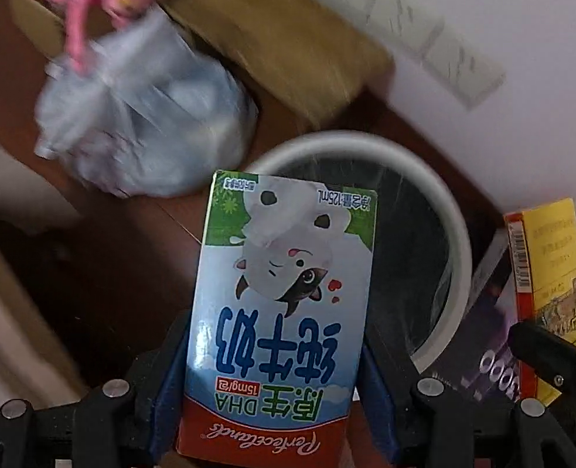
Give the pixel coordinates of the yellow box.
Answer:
(547, 272)

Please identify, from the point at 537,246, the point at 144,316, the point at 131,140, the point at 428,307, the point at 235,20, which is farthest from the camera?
the point at 144,316

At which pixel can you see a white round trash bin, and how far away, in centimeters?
(455, 237), 33.1 centimeters

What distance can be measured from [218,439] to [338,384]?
0.038m

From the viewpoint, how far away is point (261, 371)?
0.092 metres

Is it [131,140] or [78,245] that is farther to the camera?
[78,245]

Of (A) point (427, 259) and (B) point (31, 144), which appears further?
(B) point (31, 144)

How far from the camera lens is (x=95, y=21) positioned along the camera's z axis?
0.423 m

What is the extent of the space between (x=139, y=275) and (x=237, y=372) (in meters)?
0.528

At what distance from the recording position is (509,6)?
0.247 meters

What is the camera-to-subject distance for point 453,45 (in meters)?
0.345

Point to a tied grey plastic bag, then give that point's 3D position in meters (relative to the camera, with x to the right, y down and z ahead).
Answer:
[146, 119], at (-0.217, -0.176, 0.504)

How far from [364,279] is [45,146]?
1.447 ft

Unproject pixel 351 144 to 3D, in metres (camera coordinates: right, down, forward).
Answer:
(0.060, -0.084, 0.329)

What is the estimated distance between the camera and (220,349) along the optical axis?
9.3 centimetres

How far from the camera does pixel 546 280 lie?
0.447 feet

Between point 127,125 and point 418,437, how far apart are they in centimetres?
54.2

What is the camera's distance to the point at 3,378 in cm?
18.4

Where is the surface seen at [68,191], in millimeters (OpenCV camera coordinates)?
(-405, -76, 572)

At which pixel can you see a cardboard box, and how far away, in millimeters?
(285, 38), 407 millimeters

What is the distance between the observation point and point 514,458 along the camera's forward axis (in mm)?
55
